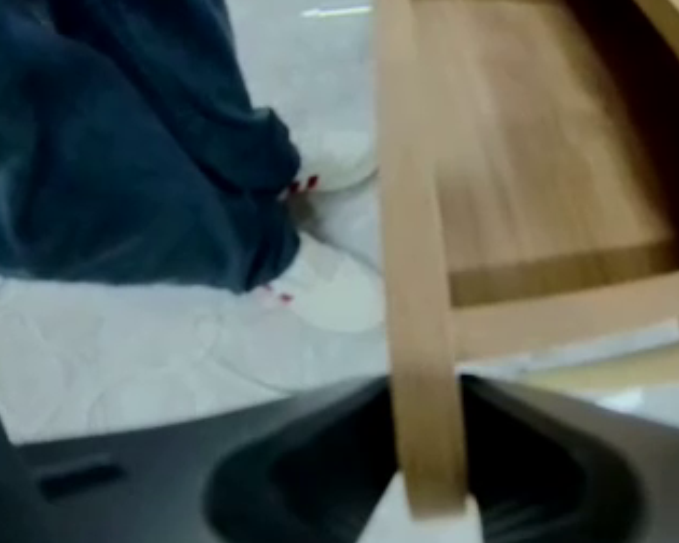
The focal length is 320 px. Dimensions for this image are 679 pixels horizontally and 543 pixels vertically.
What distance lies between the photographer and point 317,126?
624 millimetres

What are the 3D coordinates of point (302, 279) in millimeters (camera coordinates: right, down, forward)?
(-51, 11, 463)

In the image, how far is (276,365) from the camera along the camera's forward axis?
526 mm

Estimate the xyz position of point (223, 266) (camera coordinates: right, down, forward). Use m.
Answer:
(-0.134, -0.004, 0.381)

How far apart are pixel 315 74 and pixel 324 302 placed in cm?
52.3

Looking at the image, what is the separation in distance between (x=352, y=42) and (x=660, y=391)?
983 mm

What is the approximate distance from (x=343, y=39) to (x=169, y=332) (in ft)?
2.444

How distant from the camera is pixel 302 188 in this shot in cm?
54.3

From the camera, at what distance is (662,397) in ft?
1.192

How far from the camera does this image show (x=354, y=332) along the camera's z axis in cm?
50.6

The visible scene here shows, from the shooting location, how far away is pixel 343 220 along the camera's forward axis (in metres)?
0.560

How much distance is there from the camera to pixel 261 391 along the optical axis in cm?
52.0

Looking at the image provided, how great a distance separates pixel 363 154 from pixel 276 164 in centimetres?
16.2

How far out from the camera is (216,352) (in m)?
0.564

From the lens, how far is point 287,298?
0.501 m

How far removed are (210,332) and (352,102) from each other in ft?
1.700

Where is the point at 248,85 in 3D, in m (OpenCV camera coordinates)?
(-0.231, -0.422, 0.696)
